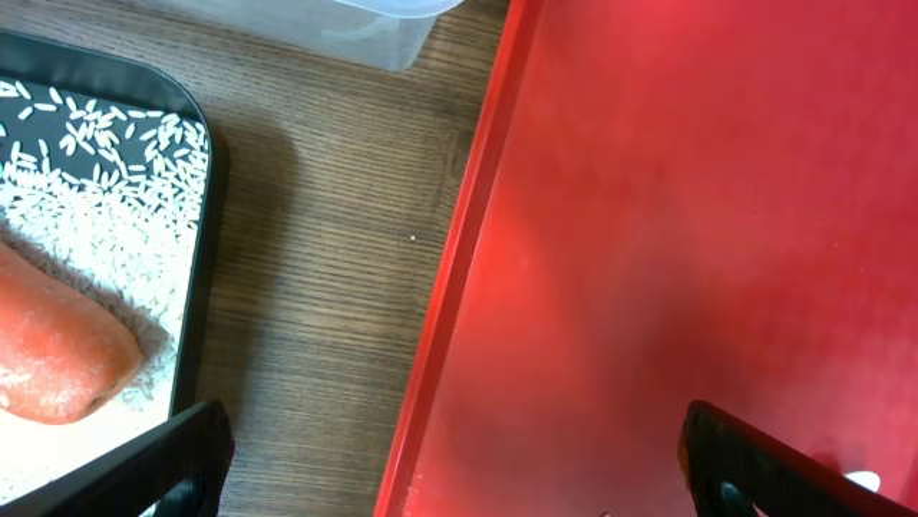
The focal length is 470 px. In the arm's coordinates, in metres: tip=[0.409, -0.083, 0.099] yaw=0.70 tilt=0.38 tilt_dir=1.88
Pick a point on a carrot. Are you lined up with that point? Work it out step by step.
Carrot: pixel (72, 356)
Going straight down, the gripper lands at: (419, 310)
Error right in the picture ~ -0.114 m
Error up in the picture ~ -0.005 m
Picture right, in the arm's axes = (cos(yaw), sin(yaw)) = (cos(0.70), sin(0.70)) = (0.765, 0.644)
Picture up, in the arm's axes = (-sin(yaw), cos(yaw)) = (-0.644, 0.765)
Move = error right * picture right + error up * picture up = -0.114 * (0.765, 0.644) + (-0.005) * (-0.644, 0.765) = (-0.084, -0.077) m
Goal = tip + move = (0.409, -0.083) + (-0.084, -0.077) = (0.325, -0.160) m
Length of the move = sqrt((-0.084)**2 + (-0.077)**2) = 0.114 m
Lined up (within 0.02 m)? 0.114 >= 0.02, so no
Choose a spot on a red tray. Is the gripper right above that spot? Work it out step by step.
Red tray: pixel (680, 266)
Going straight down, the gripper lands at: (419, 310)
Error right in the picture ~ 0.122 m
Error up in the picture ~ 0.019 m
Picture right, in the arm's axes = (cos(yaw), sin(yaw)) = (cos(0.70), sin(0.70)) = (0.765, 0.644)
Picture up, in the arm's axes = (-sin(yaw), cos(yaw)) = (-0.644, 0.765)
Move = error right * picture right + error up * picture up = 0.122 * (0.765, 0.644) + 0.019 * (-0.644, 0.765) = (0.081, 0.093) m
Goal = tip + move = (0.409, -0.083) + (0.081, 0.093) = (0.490, 0.010) m
Length of the move = sqrt(0.081**2 + 0.093**2) = 0.123 m
Lined up (within 0.02 m)? 0.123 >= 0.02, so no
